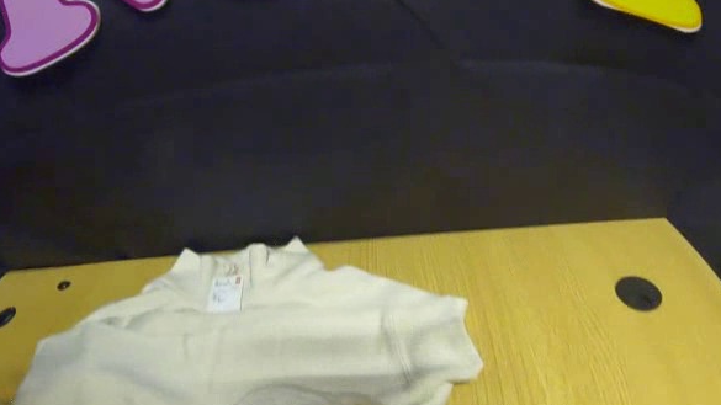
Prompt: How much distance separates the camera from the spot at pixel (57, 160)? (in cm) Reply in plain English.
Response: The distance between the lens and the spot at pixel (57, 160) is 34.2 centimetres.

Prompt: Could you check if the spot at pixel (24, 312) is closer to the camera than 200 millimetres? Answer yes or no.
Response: no

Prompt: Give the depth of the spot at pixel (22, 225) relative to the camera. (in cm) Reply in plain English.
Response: The distance from the camera to the spot at pixel (22, 225) is 40.1 centimetres.

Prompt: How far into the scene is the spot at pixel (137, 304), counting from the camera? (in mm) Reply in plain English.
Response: The spot at pixel (137, 304) has a depth from the camera of 397 millimetres.

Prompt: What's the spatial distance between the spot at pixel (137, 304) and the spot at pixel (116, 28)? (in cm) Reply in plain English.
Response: A straight line from the spot at pixel (137, 304) to the spot at pixel (116, 28) would be 34.9 centimetres long.

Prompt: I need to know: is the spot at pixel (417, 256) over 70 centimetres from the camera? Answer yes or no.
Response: no

